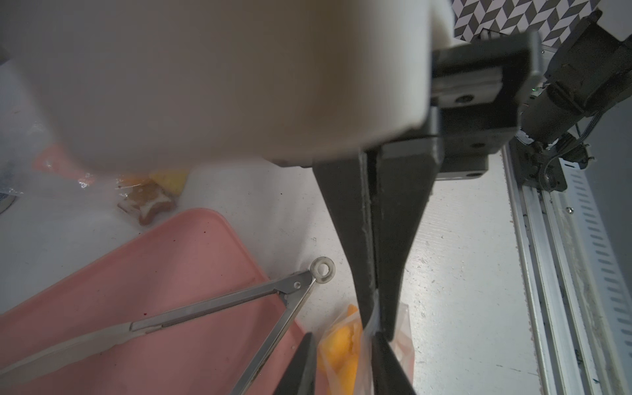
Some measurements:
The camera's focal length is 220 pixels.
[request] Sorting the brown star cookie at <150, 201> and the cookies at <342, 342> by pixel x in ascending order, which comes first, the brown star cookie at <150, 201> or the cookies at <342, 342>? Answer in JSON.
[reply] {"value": "the brown star cookie"}
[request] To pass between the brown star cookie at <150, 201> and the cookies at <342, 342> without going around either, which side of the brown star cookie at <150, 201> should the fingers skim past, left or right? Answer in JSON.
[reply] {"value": "right"}
